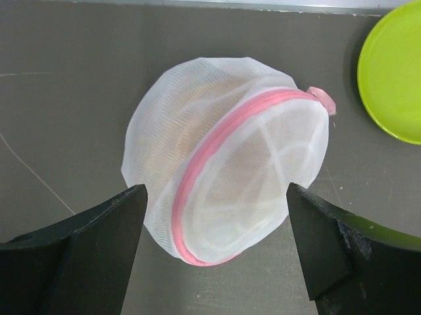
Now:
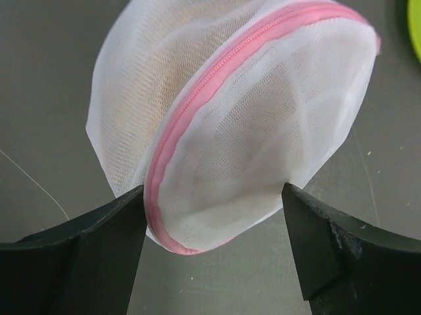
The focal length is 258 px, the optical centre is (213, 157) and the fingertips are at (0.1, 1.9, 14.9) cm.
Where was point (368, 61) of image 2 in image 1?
[321, 122]
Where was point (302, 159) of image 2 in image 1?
[279, 190]
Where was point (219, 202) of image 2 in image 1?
[223, 223]
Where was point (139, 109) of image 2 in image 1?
[163, 157]
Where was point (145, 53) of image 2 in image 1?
[168, 118]
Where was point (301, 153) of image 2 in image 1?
[278, 185]
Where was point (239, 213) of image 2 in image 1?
[237, 233]
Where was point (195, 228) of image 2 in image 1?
[205, 243]
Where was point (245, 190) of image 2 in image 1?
[240, 214]
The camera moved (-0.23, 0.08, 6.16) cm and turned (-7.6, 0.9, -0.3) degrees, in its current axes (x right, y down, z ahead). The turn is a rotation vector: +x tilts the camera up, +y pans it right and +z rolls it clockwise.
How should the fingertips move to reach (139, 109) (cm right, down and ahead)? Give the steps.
Same point in image 1: (163, 157)
Lens distortion: small
Corrected for the turn = (163, 157) rotated by (7.6, -0.9, 0.3) degrees = (158, 122)
Disparity in x = 158 - 139 = 19 px
Pixels from centre = 158 - 213 = -55 px
Depth = (focal length * move right - pixels from centre * move ahead) / disparity = (258 * (-0.23) - (-55) * 6.16) / 19 = (-59.34 - (-338.8)) / 19 = 279.46 / 19 = 14.7 cm
Right of the camera = (x - centre x) * depth / focal length = (139 - 213) * 14.7 / 258 = -4.2 cm
Down from the camera = (y - centre y) * depth / focal length = (109 - 157) * 14.7 / 258 = -2.7 cm
From the fingertips = (right, down, depth) - fingertips = (-4.2, -2.7, 14.7) - (0.1, 1.9, 14.9) = (-4.3, -4.6, -0.2) cm
Between the fingers? no
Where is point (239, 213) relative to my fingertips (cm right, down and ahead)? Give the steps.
Same point in image 1: (237, 233)
Lens distortion: small
Corrected for the turn = (237, 233) rotated by (7.6, -0.9, 0.3) degrees = (232, 197)
Disparity in y = 197 - 213 = -16 px
Pixels from centre = 197 - 157 = 40 px
Depth = (focal length * move down - pixels from centre * move ahead) / disparity = (258 * 0.08 - 40 * 6.16) / (-16) = (20.64 - 246.4) / (-16) = -225.76 / (-16) = 14.1 cm
Right of the camera = (x - centre x) * depth / focal length = (239 - 213) * 14.1 / 258 = 1.4 cm
Down from the camera = (y - centre y) * depth / focal length = (213 - 157) * 14.1 / 258 = 3.1 cm
From the fingertips = (right, down, depth) - fingertips = (1.4, 3.1, 14.1) - (0.1, 1.9, 14.9) = (1.3, 1.2, -0.8) cm
Between the fingers? yes
